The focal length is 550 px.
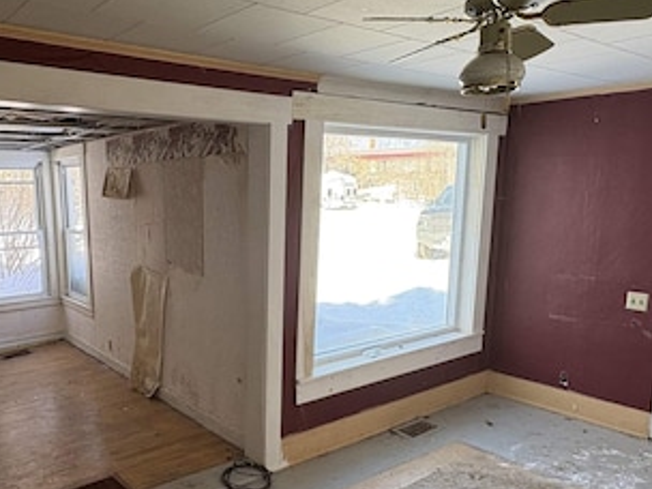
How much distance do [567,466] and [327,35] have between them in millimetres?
2950

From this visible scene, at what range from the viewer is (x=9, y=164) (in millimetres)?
5471

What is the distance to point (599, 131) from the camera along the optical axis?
4.24 meters

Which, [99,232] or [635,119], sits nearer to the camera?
[635,119]

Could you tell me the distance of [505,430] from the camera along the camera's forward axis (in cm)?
409

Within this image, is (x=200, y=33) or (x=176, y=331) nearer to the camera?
(x=200, y=33)

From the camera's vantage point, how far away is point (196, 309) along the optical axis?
3.90 m

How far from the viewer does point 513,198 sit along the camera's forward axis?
469 cm

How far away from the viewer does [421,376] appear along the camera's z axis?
4284 mm

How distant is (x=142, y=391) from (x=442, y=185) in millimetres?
3019

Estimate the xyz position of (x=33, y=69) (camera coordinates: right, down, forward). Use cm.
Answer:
(-126, -74, 223)

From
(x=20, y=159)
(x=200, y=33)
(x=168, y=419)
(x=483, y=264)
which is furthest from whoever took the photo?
(x=20, y=159)

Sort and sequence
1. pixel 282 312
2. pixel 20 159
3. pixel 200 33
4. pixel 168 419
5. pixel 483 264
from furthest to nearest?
pixel 20 159 > pixel 483 264 > pixel 168 419 > pixel 282 312 > pixel 200 33

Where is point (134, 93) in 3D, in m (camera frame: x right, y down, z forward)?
(-0.93, -0.71, 2.56)

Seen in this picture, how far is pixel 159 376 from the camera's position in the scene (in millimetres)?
4282

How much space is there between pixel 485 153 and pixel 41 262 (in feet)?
15.6

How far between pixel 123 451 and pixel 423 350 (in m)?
2.31

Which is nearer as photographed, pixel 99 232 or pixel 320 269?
pixel 320 269

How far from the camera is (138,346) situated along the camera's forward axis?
4.48m

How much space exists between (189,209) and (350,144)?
1.22 meters

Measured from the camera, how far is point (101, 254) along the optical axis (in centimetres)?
505

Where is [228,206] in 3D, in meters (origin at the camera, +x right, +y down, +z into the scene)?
(-0.66, -0.23, 3.53)

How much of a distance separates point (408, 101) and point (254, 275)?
5.33 ft
